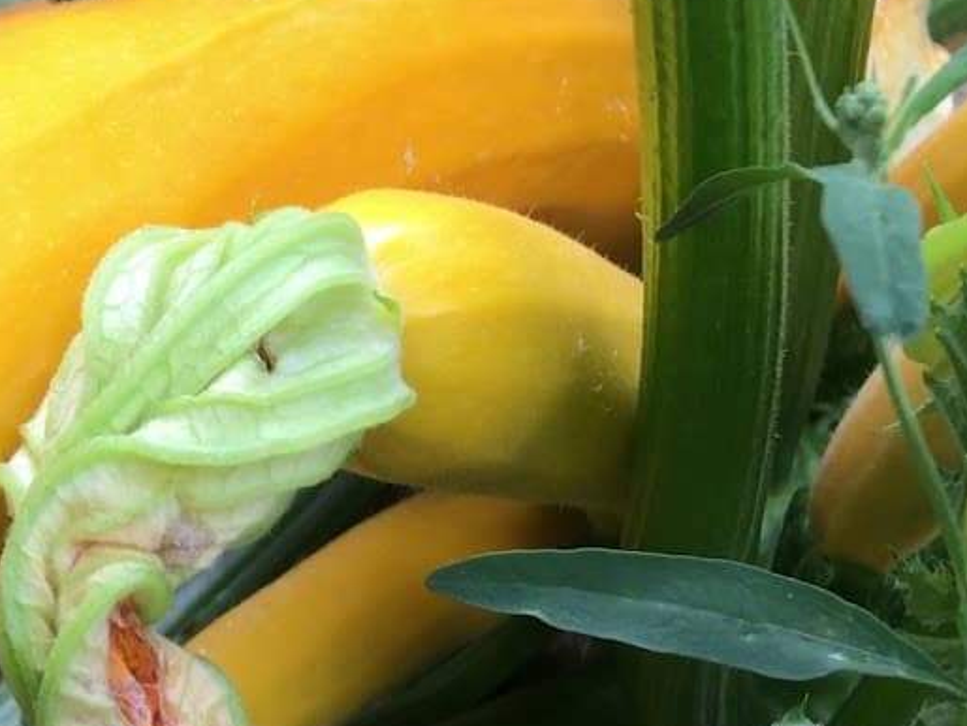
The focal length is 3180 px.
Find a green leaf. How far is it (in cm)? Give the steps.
Position in the image: (693, 612)
Edges: (437, 568), (943, 670)
Apparent size = sqrt((943 - 437)^2 + (670 - 568)^2) = 516 px
Real size: about 6.4 cm
Depth = focal length * real size / apparent size = 3180 * 6.4 / 516 = 39.4 cm
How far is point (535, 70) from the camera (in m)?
0.523
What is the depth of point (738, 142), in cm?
43.5
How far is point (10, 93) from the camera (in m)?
0.478
